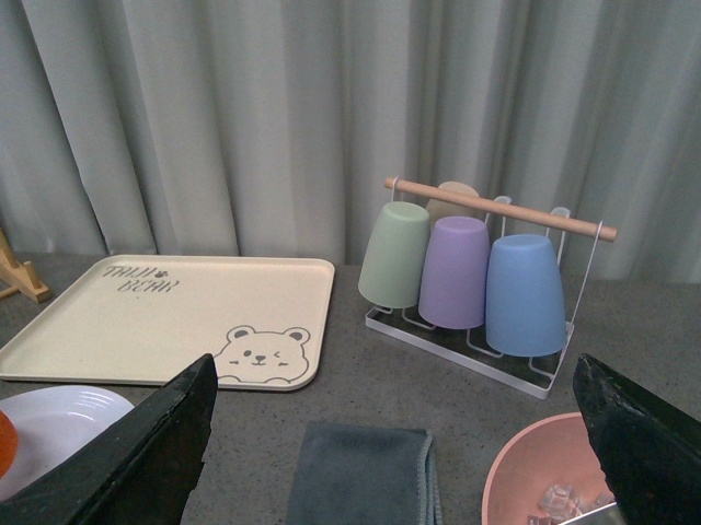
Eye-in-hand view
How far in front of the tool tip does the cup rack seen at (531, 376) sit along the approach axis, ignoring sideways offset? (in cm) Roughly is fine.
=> 27
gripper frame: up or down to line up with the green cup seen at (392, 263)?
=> down
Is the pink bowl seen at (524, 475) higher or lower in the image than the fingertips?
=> lower
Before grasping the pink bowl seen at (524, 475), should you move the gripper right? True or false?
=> true
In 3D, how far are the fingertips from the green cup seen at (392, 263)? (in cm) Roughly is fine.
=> 38
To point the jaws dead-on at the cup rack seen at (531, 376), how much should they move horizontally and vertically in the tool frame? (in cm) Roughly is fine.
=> right 19, down 27
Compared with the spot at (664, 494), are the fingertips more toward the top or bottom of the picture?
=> top
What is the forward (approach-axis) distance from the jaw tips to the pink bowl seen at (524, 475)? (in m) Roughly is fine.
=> 0.12
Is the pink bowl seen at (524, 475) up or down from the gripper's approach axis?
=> down
